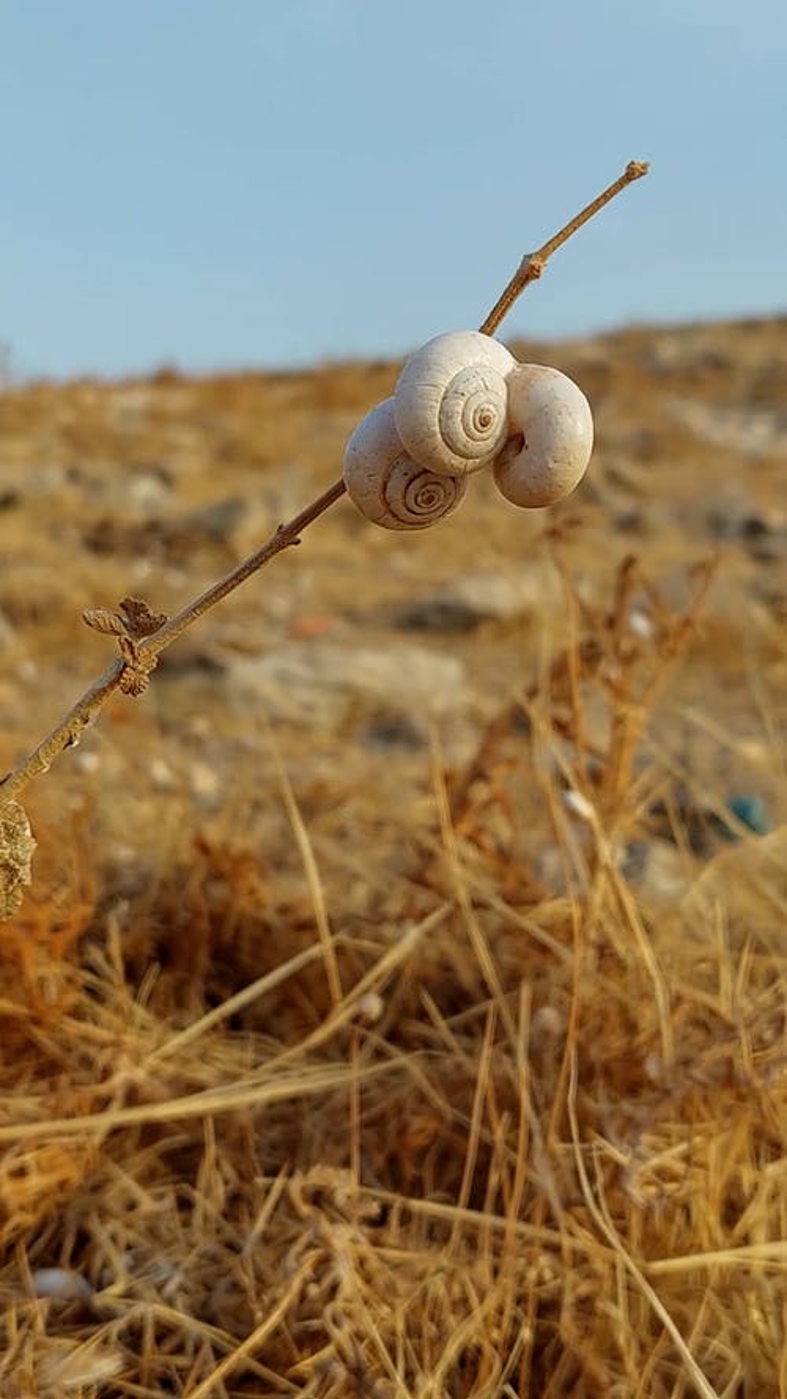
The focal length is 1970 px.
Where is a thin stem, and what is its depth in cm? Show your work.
Pixel: (553, 244)
Endpoints: (480, 328), (639, 161)
Apparent span = √((639 − 480)² + (328 − 161)²) = 231 px
Actual span ≈ 2.4 cm
Depth = focal length × actual span ÷ apparent span = 1970 × 2.4 ÷ 231 = 20.5 cm
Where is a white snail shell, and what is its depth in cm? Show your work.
Pixel: (455, 402)
Endpoints: (441, 471), (469, 331)
Apparent span = √((469 − 441)² + (471 − 331)²) = 143 px
Actual span ≈ 1.5 cm
Depth = focal length × actual span ÷ apparent span = 1970 × 1.5 ÷ 143 = 20.7 cm
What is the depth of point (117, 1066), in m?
0.300
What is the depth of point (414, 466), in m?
0.206
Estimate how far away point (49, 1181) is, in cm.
28.5
